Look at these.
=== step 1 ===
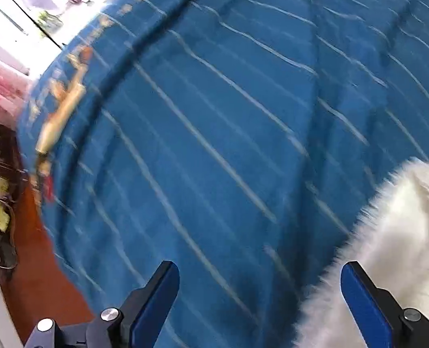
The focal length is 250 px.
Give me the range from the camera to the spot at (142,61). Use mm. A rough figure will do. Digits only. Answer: 279
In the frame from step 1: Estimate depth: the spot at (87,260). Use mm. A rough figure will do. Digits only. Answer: 243
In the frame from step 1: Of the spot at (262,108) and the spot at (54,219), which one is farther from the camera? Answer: spot at (54,219)
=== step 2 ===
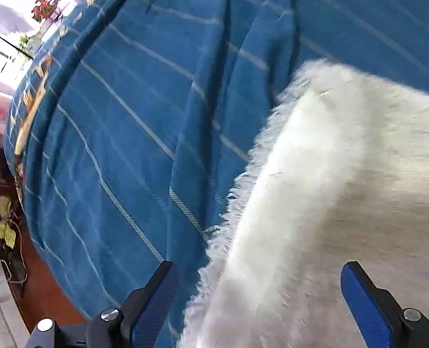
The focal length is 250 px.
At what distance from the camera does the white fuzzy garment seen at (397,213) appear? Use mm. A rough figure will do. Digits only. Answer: 123
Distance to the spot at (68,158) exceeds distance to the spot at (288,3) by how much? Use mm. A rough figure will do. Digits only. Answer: 61
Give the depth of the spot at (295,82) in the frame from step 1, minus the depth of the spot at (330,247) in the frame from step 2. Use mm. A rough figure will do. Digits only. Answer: 83
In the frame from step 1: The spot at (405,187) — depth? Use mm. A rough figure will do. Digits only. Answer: 153
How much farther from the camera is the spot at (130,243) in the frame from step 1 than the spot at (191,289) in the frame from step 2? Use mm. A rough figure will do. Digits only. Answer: 55
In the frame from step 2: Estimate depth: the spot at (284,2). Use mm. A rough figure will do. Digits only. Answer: 198
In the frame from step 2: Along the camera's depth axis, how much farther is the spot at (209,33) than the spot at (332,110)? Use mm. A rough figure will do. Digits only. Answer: 67
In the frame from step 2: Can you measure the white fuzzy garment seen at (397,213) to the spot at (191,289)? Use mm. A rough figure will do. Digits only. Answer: 151
